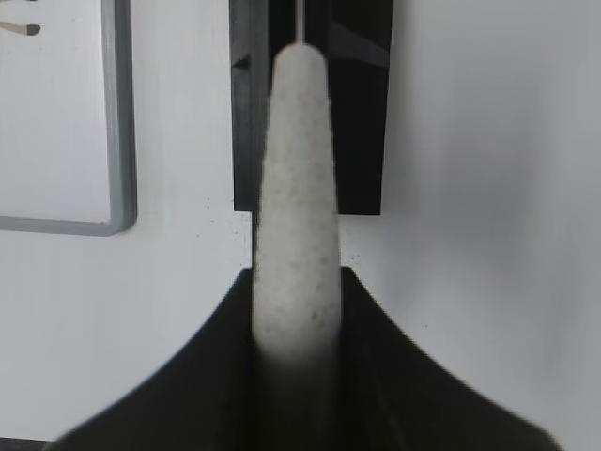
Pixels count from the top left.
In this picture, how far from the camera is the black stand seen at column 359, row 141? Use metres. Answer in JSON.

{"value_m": 0.240}

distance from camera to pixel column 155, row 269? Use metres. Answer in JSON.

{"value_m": 0.268}

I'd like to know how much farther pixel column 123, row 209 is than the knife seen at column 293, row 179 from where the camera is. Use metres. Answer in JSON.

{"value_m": 0.155}

